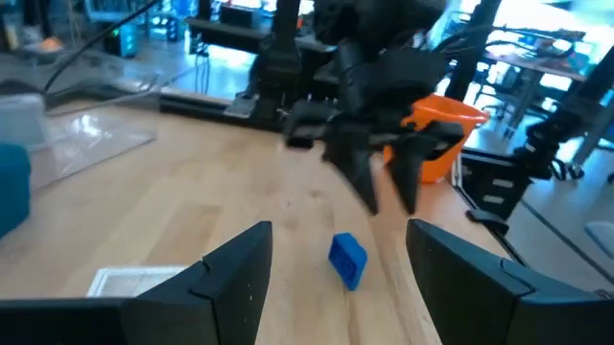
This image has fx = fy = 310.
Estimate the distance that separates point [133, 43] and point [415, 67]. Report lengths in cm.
Around 520.9 cm, point to point.
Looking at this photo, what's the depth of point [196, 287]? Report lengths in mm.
It's 61 mm away.
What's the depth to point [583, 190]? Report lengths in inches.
Its depth is about 120.1 in.
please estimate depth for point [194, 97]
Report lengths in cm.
Close to 68.1 cm.
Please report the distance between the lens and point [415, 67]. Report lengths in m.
It's 0.258 m away.
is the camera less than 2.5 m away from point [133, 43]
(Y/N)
N
